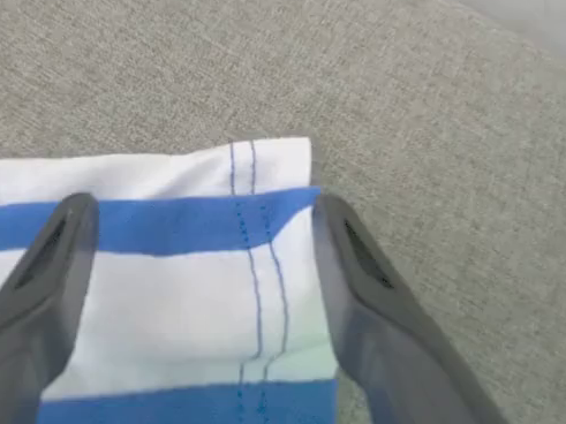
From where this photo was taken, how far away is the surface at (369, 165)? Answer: From the lens, the surface at (369, 165) is about 0.128 meters away.
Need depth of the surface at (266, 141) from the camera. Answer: The surface at (266, 141) sits 0.127 meters from the camera.
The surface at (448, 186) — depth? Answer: The surface at (448, 186) is at a depth of 0.128 meters.
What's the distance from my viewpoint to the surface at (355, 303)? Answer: In camera coordinates, the surface at (355, 303) has a depth of 0.087 meters.
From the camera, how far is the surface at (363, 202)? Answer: Along the camera's viewing axis, the surface at (363, 202) is 0.125 meters out.
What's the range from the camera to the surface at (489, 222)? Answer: Along the camera's viewing axis, the surface at (489, 222) is 0.126 meters out.
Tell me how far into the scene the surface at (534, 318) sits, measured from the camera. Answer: The camera depth at the surface at (534, 318) is 0.121 meters.
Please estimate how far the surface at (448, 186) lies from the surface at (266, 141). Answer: A straight line from the surface at (448, 186) to the surface at (266, 141) would be 0.041 meters long.
